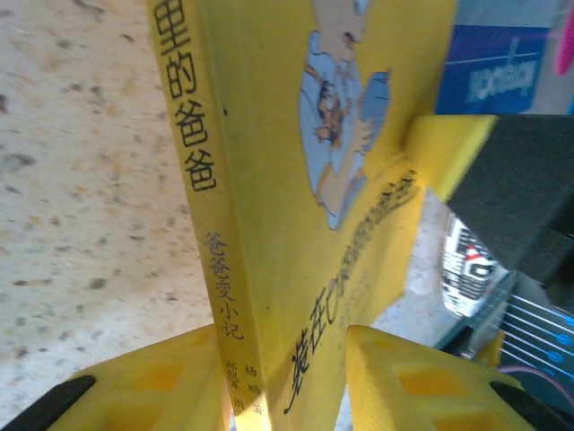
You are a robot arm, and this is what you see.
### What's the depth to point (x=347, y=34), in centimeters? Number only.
10.0

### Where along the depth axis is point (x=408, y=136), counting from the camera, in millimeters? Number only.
151

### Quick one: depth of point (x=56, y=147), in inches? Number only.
3.0

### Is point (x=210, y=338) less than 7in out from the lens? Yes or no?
Yes.

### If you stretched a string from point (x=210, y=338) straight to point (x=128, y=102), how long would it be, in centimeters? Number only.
5.9

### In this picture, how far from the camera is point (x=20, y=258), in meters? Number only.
0.079

